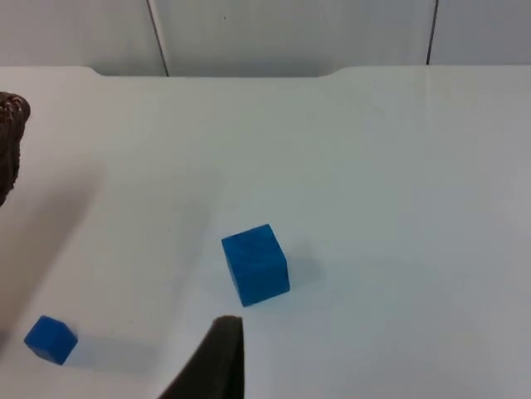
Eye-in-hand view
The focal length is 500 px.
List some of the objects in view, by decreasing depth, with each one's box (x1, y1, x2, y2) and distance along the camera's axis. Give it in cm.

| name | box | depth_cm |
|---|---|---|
| blue cube | [222, 224, 290, 307] | 45.5 |
| blue cube | [24, 316, 78, 365] | 44.7 |

